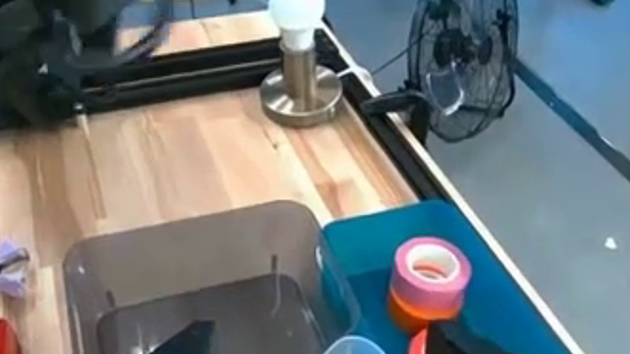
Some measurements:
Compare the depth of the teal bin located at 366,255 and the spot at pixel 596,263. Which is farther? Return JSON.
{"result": "spot at pixel 596,263"}
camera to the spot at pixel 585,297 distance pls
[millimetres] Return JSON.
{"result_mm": 1689}
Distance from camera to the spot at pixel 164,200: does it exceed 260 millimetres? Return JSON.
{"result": true}
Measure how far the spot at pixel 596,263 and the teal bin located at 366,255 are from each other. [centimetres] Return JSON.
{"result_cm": 146.2}
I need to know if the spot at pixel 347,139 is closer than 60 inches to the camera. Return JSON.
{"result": true}
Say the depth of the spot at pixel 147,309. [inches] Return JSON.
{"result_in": 20.1}
